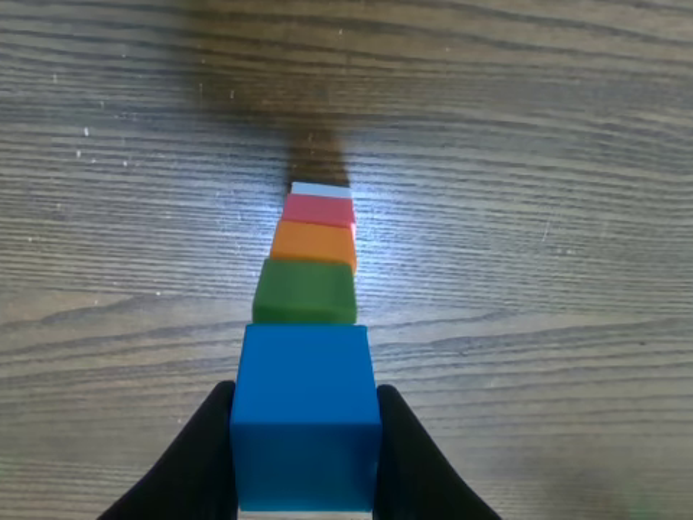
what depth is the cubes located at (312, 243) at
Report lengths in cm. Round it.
14 cm from the camera.

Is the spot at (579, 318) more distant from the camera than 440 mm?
No

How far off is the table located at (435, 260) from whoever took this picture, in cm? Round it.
About 23 cm.

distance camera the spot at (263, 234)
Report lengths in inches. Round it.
About 9 in from the camera.

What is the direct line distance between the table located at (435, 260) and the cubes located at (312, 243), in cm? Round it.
That's roughly 10 cm.

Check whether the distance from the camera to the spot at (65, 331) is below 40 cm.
Yes

